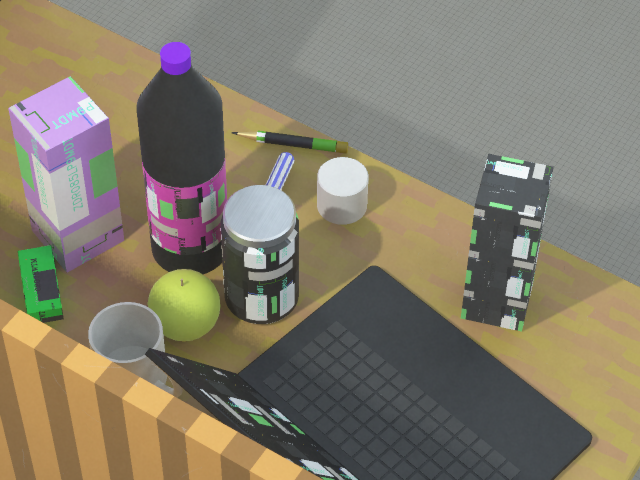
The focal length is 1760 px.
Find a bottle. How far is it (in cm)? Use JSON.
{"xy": [183, 163], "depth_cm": 180.4}
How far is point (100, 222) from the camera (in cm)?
193.4
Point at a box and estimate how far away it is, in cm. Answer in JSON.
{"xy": [505, 241], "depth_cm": 180.1}
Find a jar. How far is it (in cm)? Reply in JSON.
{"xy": [260, 254], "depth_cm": 181.3}
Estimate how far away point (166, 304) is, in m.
1.854
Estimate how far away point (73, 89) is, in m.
1.846
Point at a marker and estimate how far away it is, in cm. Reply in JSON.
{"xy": [296, 141], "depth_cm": 206.5}
